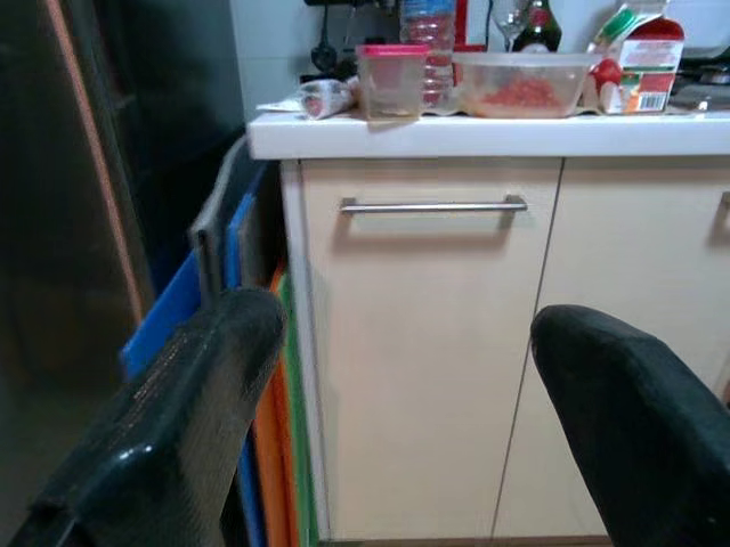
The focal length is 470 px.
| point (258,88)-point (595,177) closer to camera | point (595,177) |
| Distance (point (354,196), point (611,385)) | 0.458 meters |
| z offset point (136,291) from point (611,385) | 0.454 meters |
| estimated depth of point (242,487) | 0.568 meters |
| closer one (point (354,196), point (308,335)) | point (354,196) |
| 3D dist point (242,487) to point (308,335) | 0.200 meters |
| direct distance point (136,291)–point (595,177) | 0.536 meters |
